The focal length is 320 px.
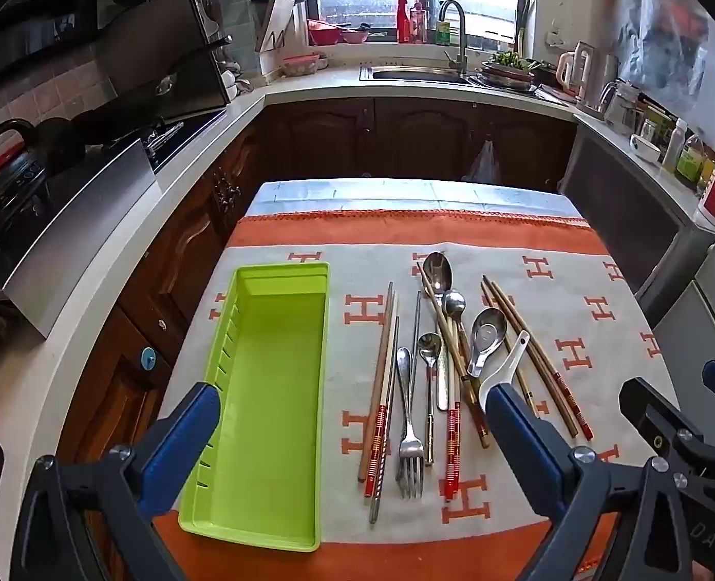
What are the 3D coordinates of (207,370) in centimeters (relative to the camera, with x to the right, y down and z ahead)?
(-14.4, 7.7, 27.4)

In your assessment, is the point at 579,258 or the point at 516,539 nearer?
the point at 516,539

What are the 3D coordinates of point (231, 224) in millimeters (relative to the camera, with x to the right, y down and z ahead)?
(-307, -164, 721)

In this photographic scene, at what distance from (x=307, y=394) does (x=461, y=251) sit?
0.292 m

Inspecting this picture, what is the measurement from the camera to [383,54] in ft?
3.785

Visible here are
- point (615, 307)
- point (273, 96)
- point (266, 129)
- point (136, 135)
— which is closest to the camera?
point (615, 307)

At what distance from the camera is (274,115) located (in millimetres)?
901

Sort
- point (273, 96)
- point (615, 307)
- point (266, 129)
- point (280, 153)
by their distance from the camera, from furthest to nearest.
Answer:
point (280, 153) → point (266, 129) → point (273, 96) → point (615, 307)

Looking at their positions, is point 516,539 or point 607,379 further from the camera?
point 607,379

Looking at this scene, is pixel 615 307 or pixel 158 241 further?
pixel 158 241

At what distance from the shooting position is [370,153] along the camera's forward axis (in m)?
1.007

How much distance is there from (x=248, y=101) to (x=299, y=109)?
0.562 ft

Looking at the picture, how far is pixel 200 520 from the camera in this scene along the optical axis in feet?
0.661

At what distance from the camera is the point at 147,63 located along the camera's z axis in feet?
1.880

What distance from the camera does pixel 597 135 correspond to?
694 mm

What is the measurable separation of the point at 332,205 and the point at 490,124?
0.738 m

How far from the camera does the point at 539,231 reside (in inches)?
18.95

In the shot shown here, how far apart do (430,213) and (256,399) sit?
1.271 ft

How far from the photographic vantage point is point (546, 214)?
20.60 inches

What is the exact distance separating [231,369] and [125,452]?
27.3 cm

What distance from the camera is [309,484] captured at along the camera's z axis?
24.3 cm

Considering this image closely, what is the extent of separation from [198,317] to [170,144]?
19.41 inches

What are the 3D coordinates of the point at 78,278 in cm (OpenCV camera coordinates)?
(-37.0, -1.9, 29.8)
